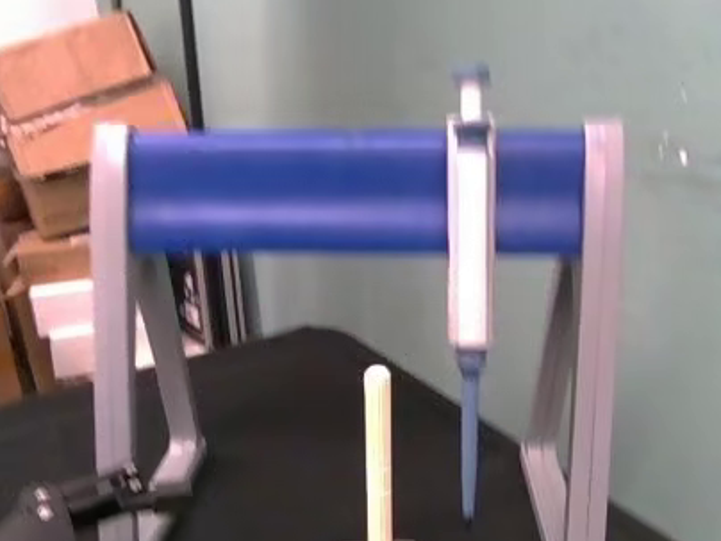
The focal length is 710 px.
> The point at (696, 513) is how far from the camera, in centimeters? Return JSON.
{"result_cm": 77.1}
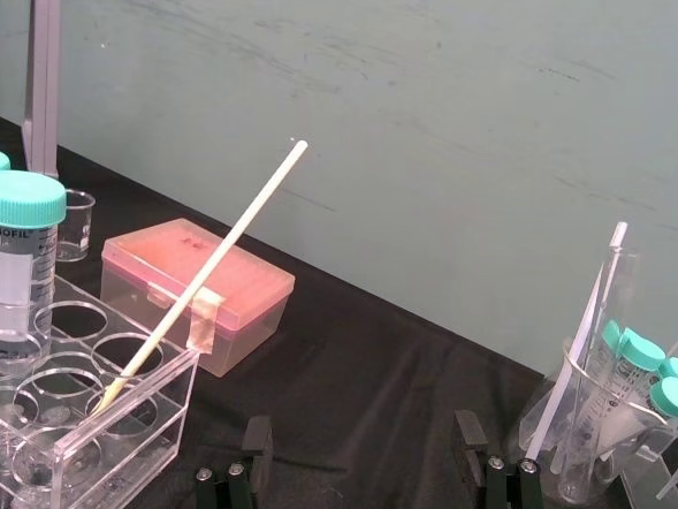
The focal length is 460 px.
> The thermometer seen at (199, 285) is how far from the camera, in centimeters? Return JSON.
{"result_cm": 22.1}
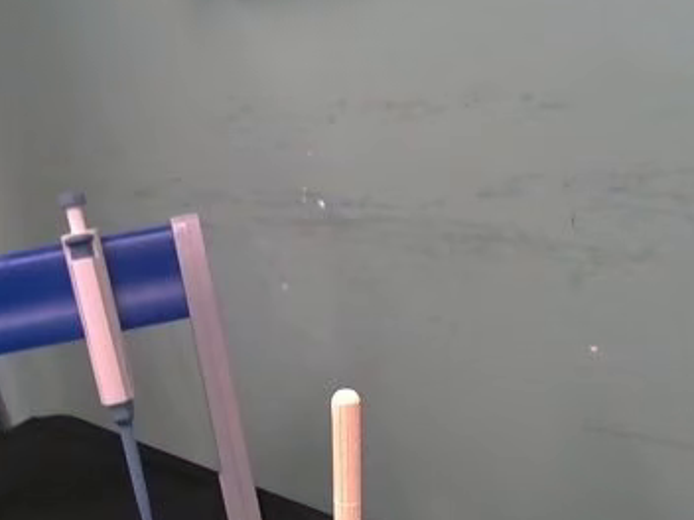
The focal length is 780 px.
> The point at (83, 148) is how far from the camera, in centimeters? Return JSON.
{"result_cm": 118.7}
